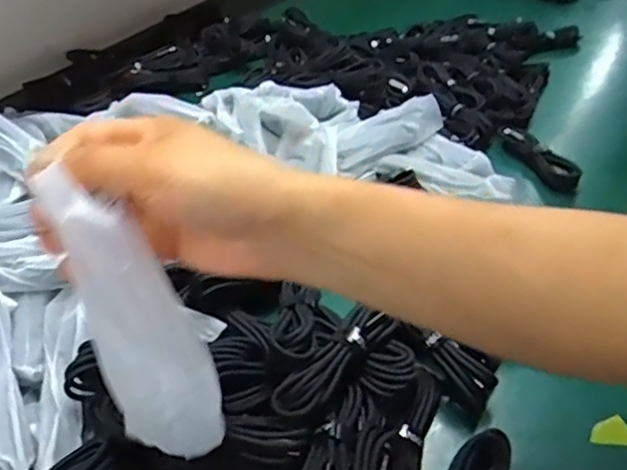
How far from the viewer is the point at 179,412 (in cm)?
27.9

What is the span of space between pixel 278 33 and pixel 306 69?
0.480 feet

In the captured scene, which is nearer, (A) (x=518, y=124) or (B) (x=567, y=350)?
(B) (x=567, y=350)

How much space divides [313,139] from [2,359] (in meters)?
0.332

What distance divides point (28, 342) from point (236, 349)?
0.135 m

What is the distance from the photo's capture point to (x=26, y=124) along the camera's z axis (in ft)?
2.199

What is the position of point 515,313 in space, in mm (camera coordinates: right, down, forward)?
(94, 36, 274)

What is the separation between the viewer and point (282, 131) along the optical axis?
58.1 cm

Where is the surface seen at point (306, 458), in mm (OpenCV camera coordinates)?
(-4, 126, 332)

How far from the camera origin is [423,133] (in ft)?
1.981

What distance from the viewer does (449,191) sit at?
0.557 metres

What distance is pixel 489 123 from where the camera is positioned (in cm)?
64.2

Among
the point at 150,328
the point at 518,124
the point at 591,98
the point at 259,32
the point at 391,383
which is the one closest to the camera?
the point at 150,328

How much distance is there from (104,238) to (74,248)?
16 millimetres

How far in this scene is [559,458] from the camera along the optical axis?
377mm

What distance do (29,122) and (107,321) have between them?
49.0 cm

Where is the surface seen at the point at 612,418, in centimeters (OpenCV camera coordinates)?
(19.7, 12.1, 38.7)

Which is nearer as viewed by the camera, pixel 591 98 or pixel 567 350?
pixel 567 350

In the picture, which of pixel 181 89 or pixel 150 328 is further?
pixel 181 89

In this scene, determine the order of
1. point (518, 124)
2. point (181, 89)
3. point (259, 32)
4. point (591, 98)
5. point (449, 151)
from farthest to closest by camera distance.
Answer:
1. point (591, 98)
2. point (259, 32)
3. point (181, 89)
4. point (518, 124)
5. point (449, 151)

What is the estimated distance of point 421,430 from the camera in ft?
1.218

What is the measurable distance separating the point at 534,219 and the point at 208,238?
155 millimetres

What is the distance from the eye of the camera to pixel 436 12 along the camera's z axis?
1.048 m
